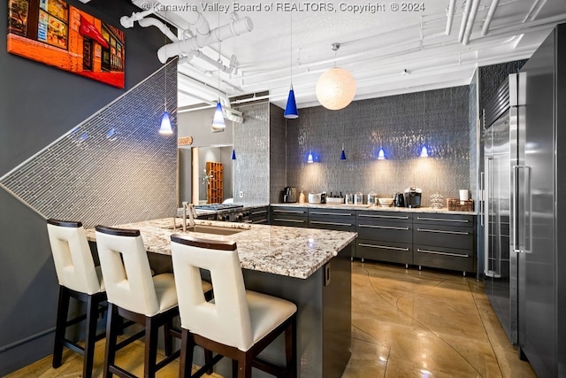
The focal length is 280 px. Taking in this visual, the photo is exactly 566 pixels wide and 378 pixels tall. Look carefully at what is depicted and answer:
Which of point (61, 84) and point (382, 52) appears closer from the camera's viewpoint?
point (61, 84)

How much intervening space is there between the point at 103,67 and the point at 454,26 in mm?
3618

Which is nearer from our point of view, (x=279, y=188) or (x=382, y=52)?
(x=382, y=52)

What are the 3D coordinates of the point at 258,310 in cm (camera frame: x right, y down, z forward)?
(-13, 66, 153)

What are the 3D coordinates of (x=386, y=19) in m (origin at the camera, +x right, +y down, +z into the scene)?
(1.10, -1.81, 2.99)

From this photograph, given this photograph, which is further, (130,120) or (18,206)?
(130,120)

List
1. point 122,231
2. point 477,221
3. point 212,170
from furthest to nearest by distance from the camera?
point 212,170
point 477,221
point 122,231

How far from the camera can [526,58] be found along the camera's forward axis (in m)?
3.50

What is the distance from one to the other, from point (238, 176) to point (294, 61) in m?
2.57

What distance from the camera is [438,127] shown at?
15.5ft

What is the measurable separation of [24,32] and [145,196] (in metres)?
1.64

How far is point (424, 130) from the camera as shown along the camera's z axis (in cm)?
483

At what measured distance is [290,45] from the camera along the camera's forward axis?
358cm

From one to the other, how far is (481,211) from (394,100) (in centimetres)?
247

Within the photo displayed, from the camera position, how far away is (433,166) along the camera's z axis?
188 inches

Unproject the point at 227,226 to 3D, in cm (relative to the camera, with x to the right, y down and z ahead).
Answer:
(-54, 36, 274)

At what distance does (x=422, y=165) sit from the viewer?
4.85 metres

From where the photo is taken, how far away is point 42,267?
223 centimetres

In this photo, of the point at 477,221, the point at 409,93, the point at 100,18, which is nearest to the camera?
the point at 100,18

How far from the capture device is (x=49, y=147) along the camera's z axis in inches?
88.7

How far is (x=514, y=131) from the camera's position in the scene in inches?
84.8

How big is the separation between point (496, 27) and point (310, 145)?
11.1 ft

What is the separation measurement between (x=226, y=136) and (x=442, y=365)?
5.20m
